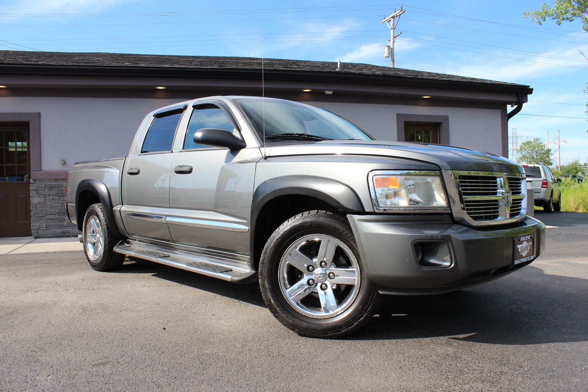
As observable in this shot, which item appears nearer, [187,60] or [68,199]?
[68,199]

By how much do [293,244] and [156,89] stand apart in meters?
7.41

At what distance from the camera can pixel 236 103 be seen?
145 inches

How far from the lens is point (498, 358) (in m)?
2.33

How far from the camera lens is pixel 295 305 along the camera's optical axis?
109 inches

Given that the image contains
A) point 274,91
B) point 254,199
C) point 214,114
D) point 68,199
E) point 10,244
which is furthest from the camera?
point 274,91

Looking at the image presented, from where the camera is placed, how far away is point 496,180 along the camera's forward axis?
2.76 m

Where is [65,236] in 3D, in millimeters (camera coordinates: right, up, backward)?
(-4807, -847, -8617)

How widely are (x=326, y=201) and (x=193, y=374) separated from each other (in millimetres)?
1273

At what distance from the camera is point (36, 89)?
8.66 m

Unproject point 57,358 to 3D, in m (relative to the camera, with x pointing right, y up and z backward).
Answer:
(-1.41, -0.97, -2.45)

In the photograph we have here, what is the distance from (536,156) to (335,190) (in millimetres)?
87972

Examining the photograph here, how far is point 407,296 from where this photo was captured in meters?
3.75

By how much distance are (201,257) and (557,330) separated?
275cm

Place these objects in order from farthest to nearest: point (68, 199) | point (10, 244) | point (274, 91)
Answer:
1. point (274, 91)
2. point (10, 244)
3. point (68, 199)

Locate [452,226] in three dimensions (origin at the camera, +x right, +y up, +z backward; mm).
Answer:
(925, -176, -2387)

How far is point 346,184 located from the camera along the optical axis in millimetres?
2570

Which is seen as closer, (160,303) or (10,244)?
(160,303)

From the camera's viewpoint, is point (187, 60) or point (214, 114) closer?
point (214, 114)

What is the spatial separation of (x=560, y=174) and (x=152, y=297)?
75090 mm

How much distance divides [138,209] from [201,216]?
113 cm

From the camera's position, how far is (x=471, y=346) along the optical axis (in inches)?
99.0

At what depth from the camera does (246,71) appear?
8820mm
